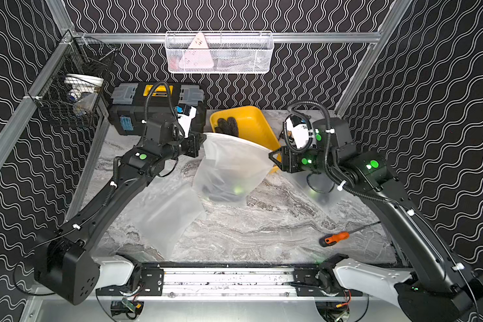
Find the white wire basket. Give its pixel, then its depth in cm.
(190, 51), 91.7 cm
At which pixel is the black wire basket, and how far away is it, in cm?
(72, 89), 88.2 cm
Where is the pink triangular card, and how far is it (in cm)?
(197, 55), 88.0 cm
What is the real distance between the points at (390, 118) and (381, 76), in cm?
17.6
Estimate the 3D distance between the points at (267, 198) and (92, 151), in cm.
81.2
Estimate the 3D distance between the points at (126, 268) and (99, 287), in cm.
9.2
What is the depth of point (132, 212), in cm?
90.6
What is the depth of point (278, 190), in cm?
96.3
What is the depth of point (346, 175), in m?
0.465
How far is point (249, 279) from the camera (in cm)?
77.2
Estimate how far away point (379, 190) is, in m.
0.439
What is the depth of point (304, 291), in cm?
74.5
